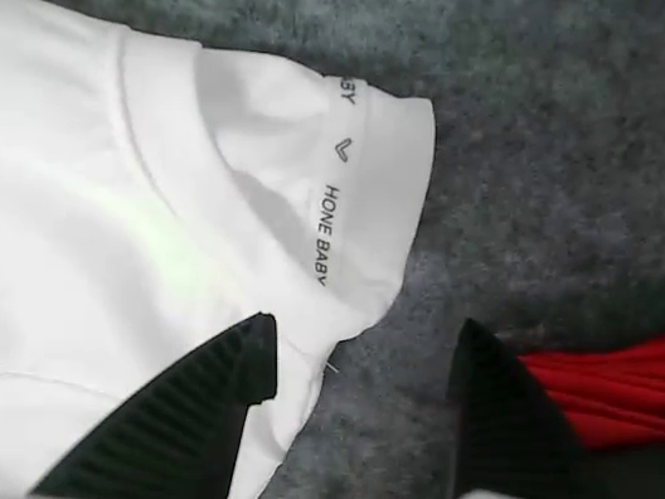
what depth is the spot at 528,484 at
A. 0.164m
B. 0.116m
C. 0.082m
C.
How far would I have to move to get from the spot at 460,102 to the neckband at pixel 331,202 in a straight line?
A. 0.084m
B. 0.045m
B.
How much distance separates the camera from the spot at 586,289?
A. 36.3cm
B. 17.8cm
B.
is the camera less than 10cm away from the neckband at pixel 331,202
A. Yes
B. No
B.
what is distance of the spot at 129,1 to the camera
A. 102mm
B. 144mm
B.
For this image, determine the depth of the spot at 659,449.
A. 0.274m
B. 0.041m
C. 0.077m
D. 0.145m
D.
